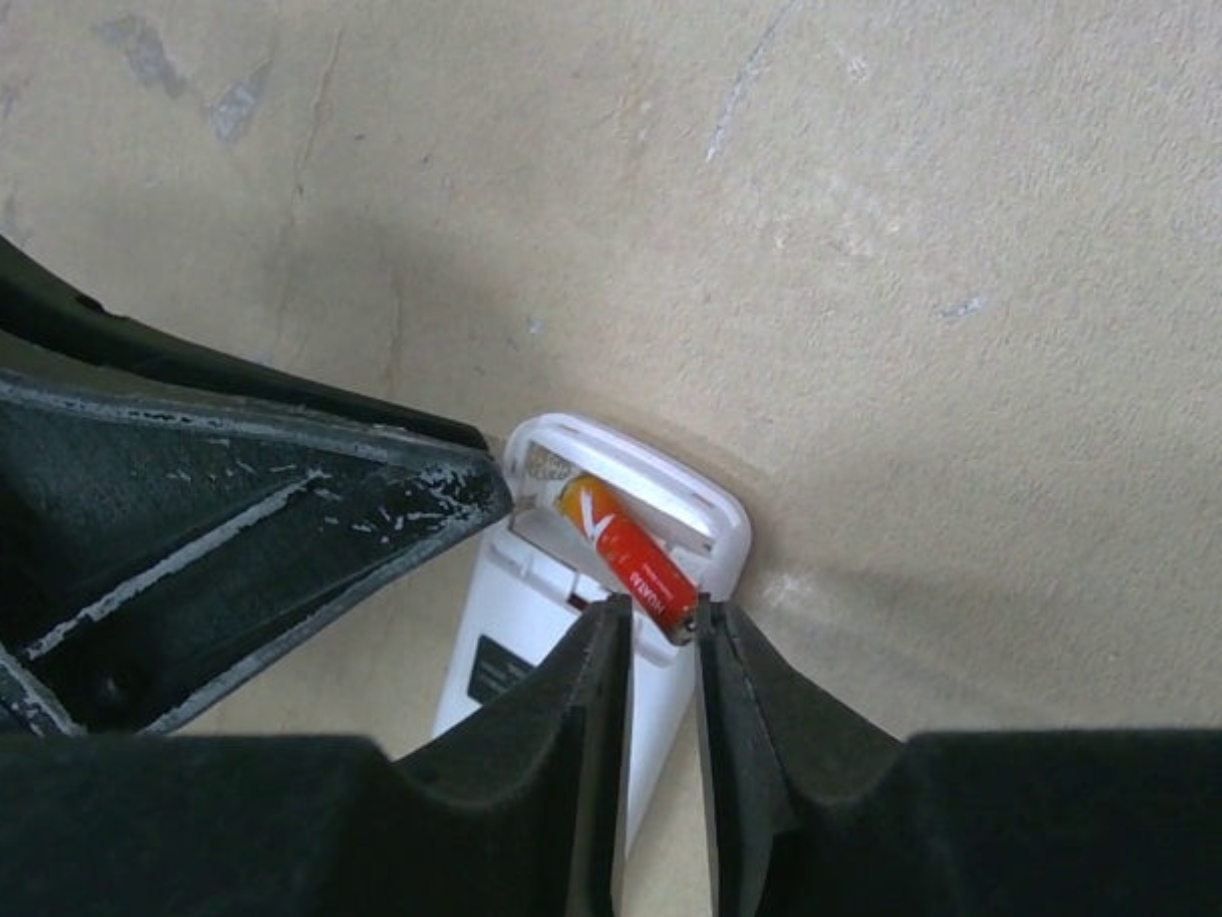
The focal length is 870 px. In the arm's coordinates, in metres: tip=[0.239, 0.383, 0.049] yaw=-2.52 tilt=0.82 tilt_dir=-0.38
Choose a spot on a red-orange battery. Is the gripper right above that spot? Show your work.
Red-orange battery: pixel (663, 590)
Where the gripper would land: (691, 597)
Gap right in the image ≈ -0.005 m
Gap up in the image ≈ 0.001 m
Image right, in the arm's axes = (cos(yaw), sin(yaw)) = (cos(-2.52), sin(-2.52)) = (-0.813, -0.582)
Image up, in the arm's axes = (-sin(yaw), cos(yaw)) = (0.582, -0.813)
Move = gap right × image right + gap up × image up = -0.005 × (-0.813, -0.582) + 0.001 × (0.582, -0.813) = (0.005, 0.002) m
New position = tip + move = (0.239, 0.383) + (0.005, 0.002) = (0.244, 0.385) m
Length of the move = √(0.005² + 0.002²) = 0.005 m
Lined up (within 0.02 m)? 0.005 < 0.02, so yes
